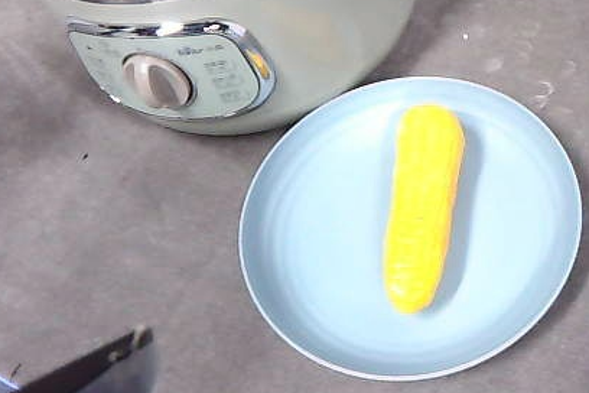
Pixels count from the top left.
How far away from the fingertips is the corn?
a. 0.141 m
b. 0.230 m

b

